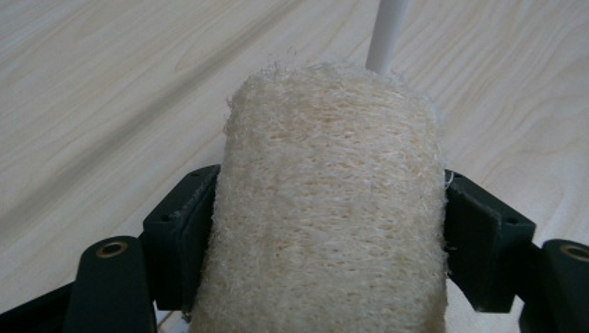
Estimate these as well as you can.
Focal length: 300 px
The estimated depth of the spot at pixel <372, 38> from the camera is 9.3cm.
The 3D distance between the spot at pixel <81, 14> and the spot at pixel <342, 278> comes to 23.1cm.
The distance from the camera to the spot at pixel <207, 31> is 18.2cm.
